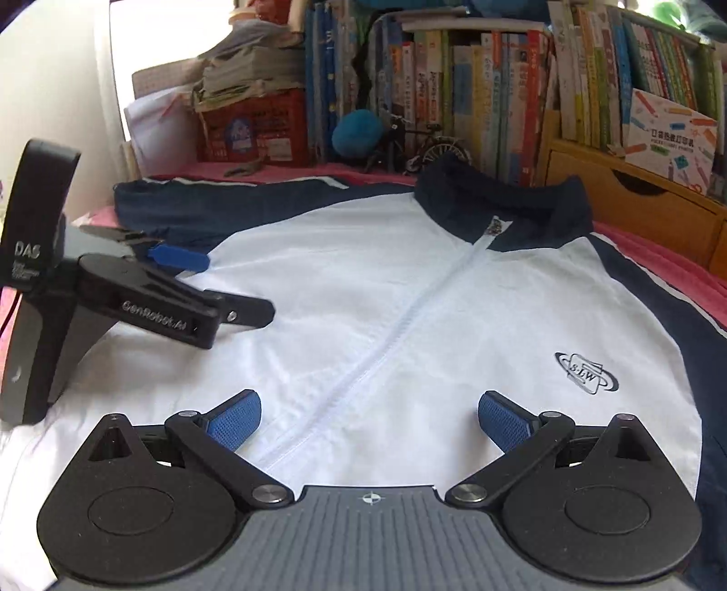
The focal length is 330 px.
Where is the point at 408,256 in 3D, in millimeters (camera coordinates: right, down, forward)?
(28, -43, 263)

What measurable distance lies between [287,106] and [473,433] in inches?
21.40

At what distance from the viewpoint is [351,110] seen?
44.4 centimetres

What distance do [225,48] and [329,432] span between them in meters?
0.65

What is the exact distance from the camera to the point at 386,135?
1.462ft

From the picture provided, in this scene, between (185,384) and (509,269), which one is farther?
(509,269)

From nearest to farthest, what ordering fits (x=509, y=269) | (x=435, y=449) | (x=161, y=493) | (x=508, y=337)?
(x=161, y=493)
(x=435, y=449)
(x=508, y=337)
(x=509, y=269)

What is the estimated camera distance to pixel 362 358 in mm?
179

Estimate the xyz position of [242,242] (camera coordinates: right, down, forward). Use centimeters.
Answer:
(-11.6, -6.1, 28.7)

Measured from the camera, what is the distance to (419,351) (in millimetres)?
181

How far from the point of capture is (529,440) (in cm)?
7.3

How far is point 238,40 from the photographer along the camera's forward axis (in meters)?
0.40

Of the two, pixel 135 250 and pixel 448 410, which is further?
pixel 135 250

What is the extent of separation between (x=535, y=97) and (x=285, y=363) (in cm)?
38.6

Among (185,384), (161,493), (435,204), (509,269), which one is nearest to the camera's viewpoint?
(161,493)

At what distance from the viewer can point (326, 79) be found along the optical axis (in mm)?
430

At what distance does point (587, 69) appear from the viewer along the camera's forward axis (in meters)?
0.28

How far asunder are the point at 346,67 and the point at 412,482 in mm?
513

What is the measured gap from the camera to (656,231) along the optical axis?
28.0 cm

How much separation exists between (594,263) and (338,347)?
8.35 inches

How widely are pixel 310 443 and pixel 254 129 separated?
1.957 feet

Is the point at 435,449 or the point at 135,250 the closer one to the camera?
the point at 435,449

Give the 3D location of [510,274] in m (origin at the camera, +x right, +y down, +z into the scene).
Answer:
(0.104, -0.028, 0.241)
